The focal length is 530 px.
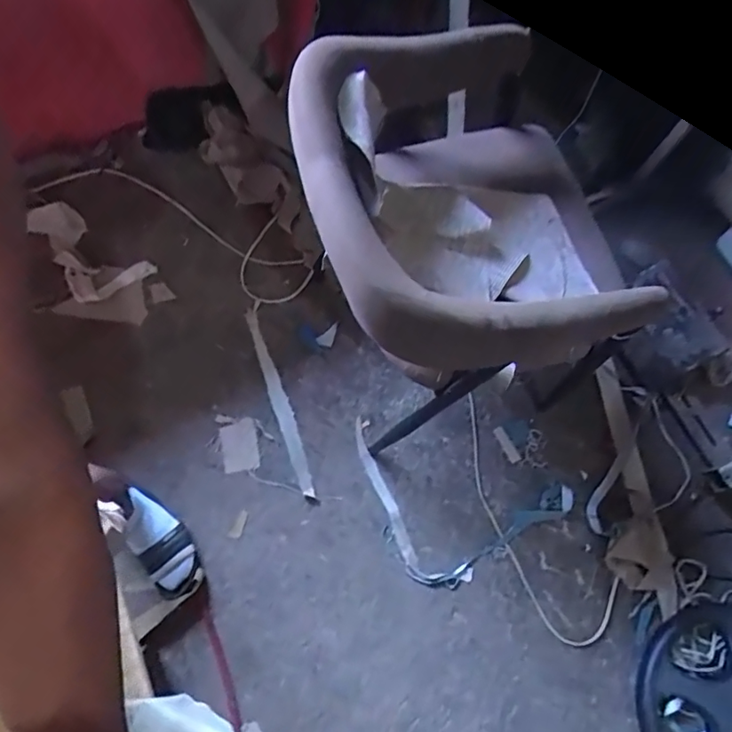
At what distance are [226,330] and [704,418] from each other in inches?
47.46

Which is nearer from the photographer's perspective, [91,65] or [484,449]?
[484,449]

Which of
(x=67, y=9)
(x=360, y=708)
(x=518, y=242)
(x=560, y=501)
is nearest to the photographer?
(x=518, y=242)

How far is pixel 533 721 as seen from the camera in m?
1.125

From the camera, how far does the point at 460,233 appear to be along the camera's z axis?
0.881 metres

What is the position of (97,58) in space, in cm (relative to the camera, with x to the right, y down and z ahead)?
(-75.8, -86.8, 150.3)

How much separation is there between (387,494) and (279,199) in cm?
89.1

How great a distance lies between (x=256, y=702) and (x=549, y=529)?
737 millimetres

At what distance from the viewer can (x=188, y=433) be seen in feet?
4.250

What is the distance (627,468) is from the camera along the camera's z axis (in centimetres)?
124.3

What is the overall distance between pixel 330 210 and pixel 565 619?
1.045m

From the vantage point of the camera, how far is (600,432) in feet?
4.121

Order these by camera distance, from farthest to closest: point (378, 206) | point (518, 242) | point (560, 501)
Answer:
point (560, 501), point (518, 242), point (378, 206)

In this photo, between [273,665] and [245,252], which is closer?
[273,665]

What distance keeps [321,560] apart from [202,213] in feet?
3.328

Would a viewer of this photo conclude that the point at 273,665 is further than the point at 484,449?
No

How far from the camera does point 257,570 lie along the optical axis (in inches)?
47.26

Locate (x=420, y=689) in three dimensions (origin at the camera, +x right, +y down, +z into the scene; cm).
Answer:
(11.6, 68.5, 112.7)

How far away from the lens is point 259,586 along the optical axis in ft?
3.902

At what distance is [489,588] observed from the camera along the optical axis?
3.923 feet

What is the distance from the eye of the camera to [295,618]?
1.172 m

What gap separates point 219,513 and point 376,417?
431 mm

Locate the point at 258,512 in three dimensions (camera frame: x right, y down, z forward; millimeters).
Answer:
(-250, 341, 1243)
